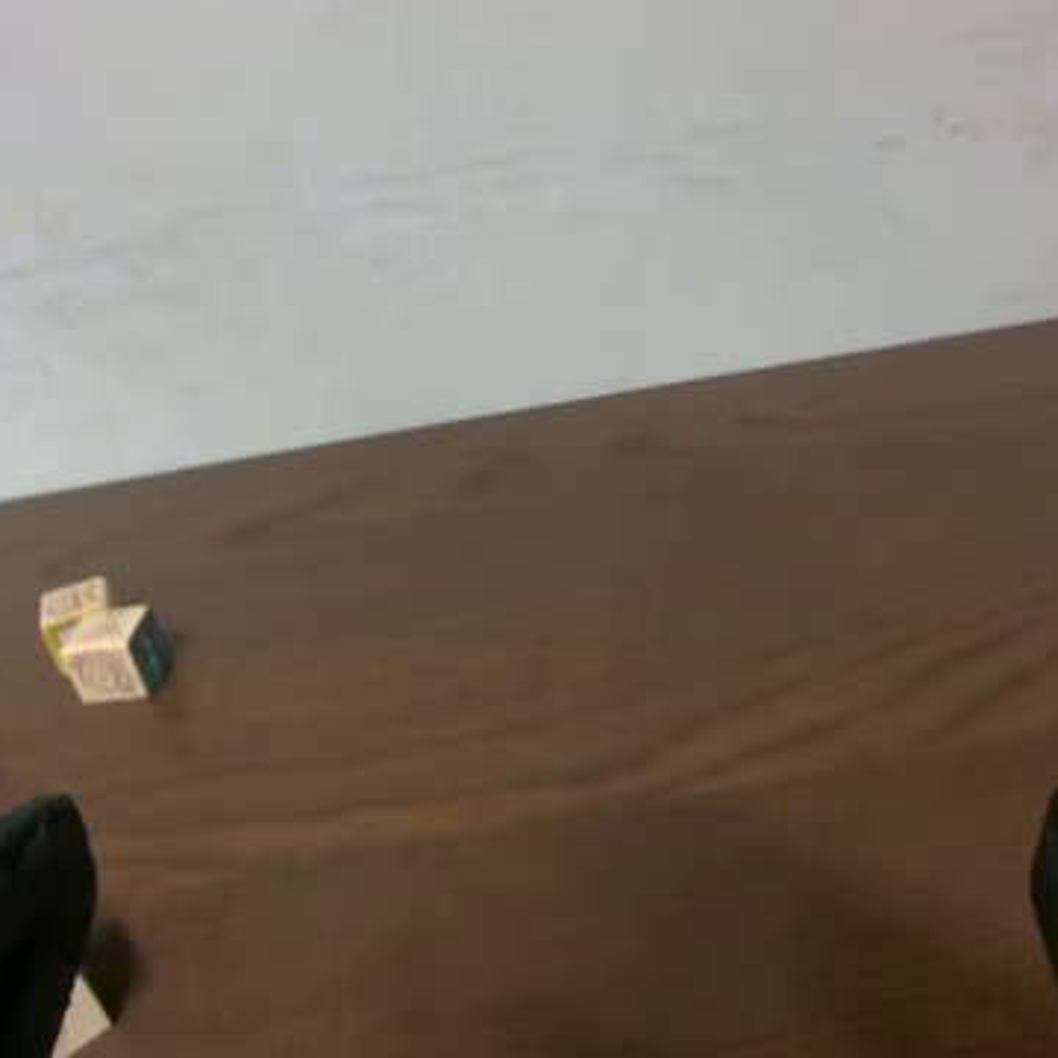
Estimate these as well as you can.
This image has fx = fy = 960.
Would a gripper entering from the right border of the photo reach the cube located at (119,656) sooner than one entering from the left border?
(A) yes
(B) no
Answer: B
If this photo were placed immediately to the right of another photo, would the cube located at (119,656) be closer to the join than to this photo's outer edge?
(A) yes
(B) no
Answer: A
